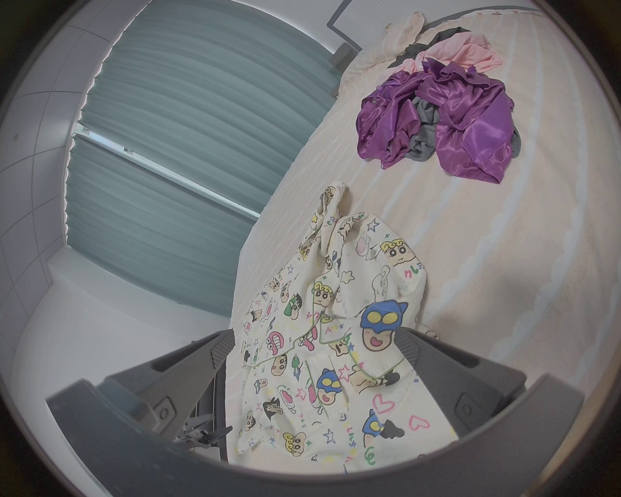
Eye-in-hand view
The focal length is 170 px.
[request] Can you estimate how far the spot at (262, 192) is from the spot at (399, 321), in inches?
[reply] 63
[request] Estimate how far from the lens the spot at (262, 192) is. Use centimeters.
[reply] 152
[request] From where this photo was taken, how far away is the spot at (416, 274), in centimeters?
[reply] 17
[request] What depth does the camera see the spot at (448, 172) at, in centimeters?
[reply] 17
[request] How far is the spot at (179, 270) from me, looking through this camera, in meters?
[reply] 1.68
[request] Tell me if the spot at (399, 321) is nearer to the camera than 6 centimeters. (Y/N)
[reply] N
